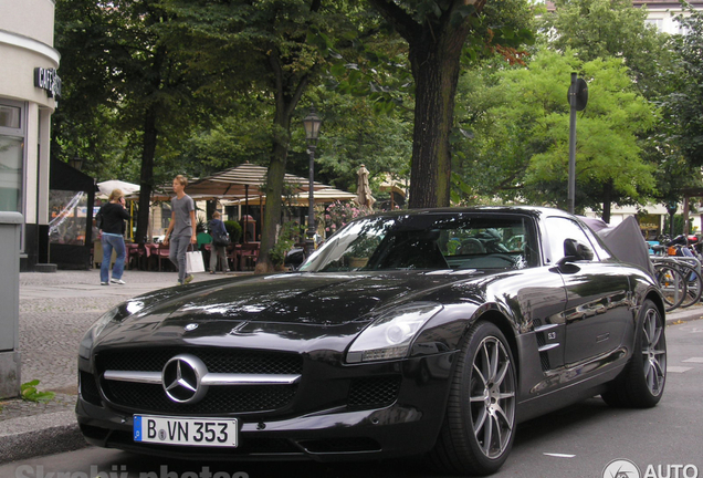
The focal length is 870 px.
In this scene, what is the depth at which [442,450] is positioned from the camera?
389cm

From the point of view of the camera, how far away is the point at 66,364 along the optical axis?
7.11m

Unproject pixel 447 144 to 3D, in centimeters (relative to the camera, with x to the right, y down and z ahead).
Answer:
(99, -98, 902)

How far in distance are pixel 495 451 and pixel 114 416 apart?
178 cm

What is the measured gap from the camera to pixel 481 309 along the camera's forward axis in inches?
163

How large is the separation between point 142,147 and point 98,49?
5.81 meters

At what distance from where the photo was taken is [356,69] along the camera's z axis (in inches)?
386

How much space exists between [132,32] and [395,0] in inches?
784

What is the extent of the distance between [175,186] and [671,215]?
3163 cm

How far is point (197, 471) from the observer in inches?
166

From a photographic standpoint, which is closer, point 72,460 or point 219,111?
point 72,460

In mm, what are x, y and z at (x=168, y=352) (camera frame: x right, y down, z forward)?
(-819, 507, 3914)

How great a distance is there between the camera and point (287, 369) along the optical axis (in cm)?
372

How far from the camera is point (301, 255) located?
5.90 meters

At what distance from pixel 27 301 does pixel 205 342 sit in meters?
9.83

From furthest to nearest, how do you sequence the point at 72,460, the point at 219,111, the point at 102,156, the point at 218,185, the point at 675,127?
the point at 102,156 → the point at 219,111 → the point at 218,185 → the point at 675,127 → the point at 72,460

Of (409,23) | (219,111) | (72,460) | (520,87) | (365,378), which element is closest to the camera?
(365,378)

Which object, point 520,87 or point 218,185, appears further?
point 520,87

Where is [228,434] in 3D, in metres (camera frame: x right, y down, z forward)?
(-0.51, 0.81, 3.64)

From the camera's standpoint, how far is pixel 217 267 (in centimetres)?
2480

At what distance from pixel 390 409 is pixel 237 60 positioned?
19.3 metres

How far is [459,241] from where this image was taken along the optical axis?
5352mm

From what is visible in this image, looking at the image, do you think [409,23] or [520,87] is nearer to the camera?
[409,23]
